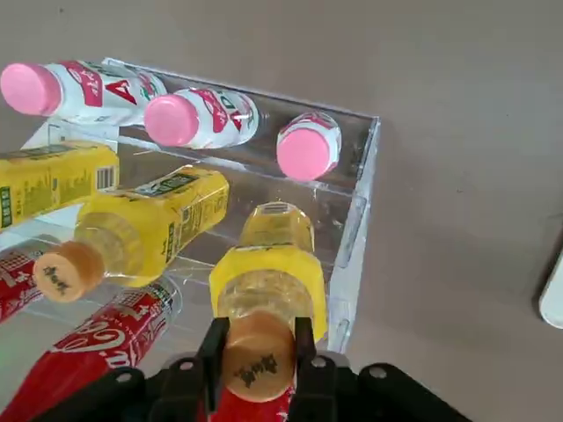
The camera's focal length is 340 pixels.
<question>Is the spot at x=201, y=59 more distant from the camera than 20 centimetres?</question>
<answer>Yes</answer>
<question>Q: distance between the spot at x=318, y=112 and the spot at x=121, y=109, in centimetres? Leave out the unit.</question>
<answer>22.6</answer>
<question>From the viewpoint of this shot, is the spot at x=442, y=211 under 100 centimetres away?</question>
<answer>Yes</answer>
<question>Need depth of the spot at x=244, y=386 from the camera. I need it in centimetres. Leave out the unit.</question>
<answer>13.1</answer>
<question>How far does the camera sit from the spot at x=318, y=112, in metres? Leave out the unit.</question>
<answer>0.428</answer>
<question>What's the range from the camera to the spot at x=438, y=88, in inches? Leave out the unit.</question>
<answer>16.1</answer>
